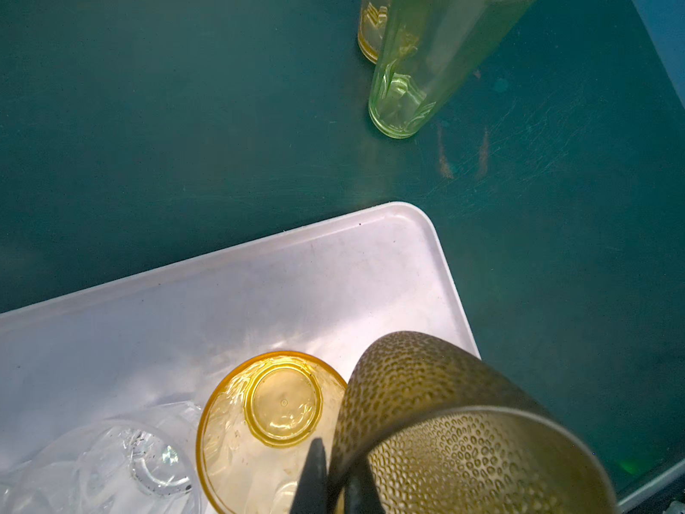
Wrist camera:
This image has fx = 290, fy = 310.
Compute the depth difference, the spot at (59, 59) minus the spot at (148, 290). I need it in centimetres.
Roughly 3.3 cm
If you stretched a string from the spot at (435, 51) straight to the spot at (142, 159), how long would it be in centimetres?
Roughly 24.0 cm
How far back from the lens is the spot at (383, 179) in centimetres?
Roughly 28.5 cm
Relative to the camera, is the spot at (142, 159) farther off than the spot at (435, 51)? (yes/no)
Yes
Distance, the spot at (148, 290) to the spot at (59, 59) in centimetres?
Roughly 20.5 cm
Q: distance between the spot at (402, 177) and the spot at (379, 172) in centimetres?
Roughly 2.3 cm
